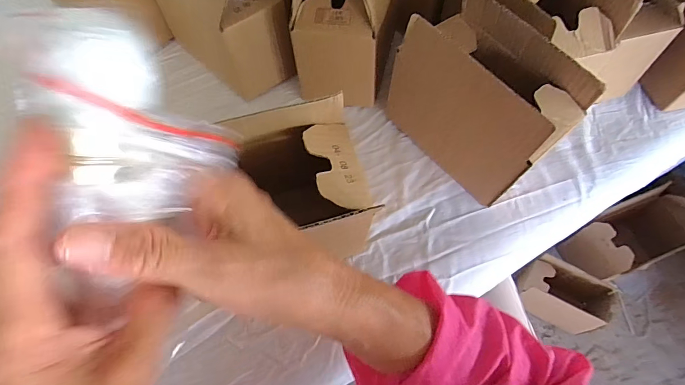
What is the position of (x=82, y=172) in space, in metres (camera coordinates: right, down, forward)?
(-0.100, -0.008, 0.154)

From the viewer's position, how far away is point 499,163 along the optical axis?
1.263 feet

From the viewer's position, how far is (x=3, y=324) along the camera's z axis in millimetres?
135

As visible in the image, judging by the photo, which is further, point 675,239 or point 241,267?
point 675,239

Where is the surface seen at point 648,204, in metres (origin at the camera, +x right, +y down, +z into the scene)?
(0.795, 0.030, 0.975)

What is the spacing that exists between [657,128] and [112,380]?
657 millimetres

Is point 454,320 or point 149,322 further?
point 454,320

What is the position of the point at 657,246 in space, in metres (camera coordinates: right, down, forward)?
(0.870, 0.149, 1.036)

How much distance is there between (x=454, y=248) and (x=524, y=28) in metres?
0.236

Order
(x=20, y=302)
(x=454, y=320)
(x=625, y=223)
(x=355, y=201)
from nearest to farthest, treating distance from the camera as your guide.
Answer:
(x=20, y=302)
(x=454, y=320)
(x=355, y=201)
(x=625, y=223)

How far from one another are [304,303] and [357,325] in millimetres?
31

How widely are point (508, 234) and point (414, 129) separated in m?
0.164

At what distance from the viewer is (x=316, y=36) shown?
443mm

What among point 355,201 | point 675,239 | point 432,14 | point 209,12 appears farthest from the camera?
point 675,239

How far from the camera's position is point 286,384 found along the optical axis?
0.372 metres

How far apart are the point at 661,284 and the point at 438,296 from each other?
136.7 cm

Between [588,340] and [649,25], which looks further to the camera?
[588,340]

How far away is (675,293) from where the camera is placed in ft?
3.914

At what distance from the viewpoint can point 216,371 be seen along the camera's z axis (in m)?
0.374

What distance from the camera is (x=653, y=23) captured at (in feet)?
1.501

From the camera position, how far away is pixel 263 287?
161 millimetres

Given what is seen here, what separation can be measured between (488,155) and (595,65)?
0.555 ft

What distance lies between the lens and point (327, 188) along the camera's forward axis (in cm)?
31.0
